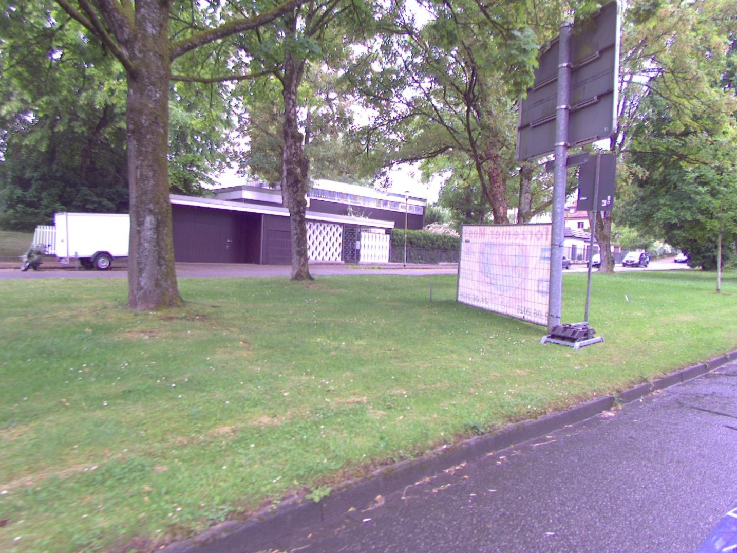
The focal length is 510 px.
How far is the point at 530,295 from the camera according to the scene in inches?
385

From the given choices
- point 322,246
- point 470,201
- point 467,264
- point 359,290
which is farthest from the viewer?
point 470,201

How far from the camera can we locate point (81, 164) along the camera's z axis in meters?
23.4

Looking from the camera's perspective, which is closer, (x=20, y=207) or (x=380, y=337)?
(x=380, y=337)

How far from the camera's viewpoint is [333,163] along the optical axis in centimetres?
3181

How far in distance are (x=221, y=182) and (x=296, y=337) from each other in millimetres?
30681

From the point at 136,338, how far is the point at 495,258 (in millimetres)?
7238

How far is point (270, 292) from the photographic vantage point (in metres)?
11.8

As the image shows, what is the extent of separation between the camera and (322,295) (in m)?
11.9

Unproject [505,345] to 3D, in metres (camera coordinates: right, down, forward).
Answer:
(1.97, 0.95, 7.56)

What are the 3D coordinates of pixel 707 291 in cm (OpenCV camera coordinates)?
(1238, 49, 1957)

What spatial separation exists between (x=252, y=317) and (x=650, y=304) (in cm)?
1050

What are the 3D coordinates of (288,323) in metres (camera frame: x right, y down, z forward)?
(-1.25, 0.70, 7.90)

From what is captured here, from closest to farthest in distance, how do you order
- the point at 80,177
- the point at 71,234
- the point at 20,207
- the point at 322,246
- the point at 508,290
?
the point at 508,290 < the point at 71,234 < the point at 20,207 < the point at 80,177 < the point at 322,246

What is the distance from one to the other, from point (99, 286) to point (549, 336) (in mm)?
9300

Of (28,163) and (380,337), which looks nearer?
(380,337)

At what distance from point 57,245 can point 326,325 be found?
49.5ft

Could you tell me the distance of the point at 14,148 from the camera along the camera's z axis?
23066 mm

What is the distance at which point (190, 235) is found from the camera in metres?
28.1

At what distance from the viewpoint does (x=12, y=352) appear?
17.3 feet

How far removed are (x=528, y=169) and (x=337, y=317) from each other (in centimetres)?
994

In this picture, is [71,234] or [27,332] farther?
[71,234]

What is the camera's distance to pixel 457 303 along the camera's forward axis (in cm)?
1156
